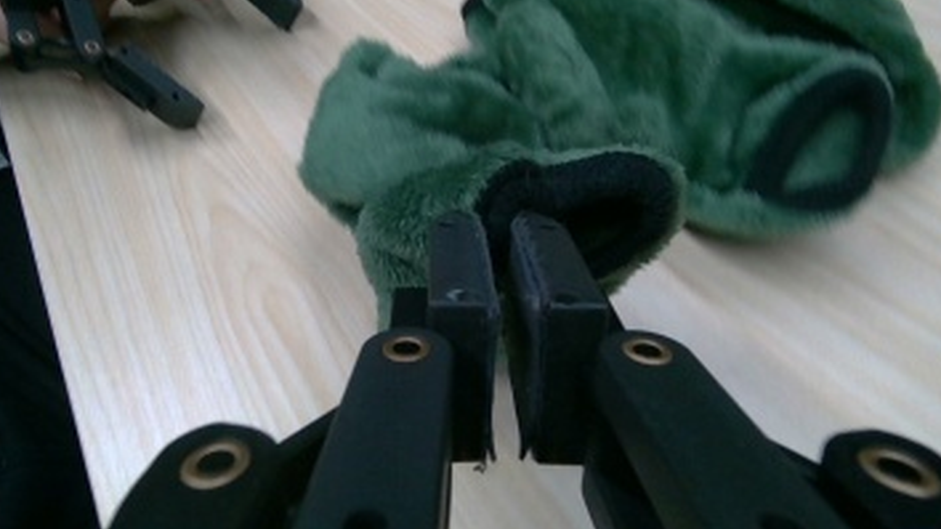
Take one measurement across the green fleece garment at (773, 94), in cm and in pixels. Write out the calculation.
Real size ~ 14.8 cm
Opposite edges: (501, 75), (939, 106)
Size in the image = sqrt((939 - 501)**2 + (106 - 75)**2) = 439 px
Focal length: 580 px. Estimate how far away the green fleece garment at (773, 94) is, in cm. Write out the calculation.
Distance from the camera = focal length * real size / size in the image = 580 * 14.8 / 439 = 19.6 cm
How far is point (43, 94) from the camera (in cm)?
30.4
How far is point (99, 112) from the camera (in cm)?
28.8
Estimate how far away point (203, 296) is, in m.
0.209
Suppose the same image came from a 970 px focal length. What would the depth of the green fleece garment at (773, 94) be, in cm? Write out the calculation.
Distance from the camera = focal length * real size / size in the image = 970 * 14.8 / 439 = 32.7 cm
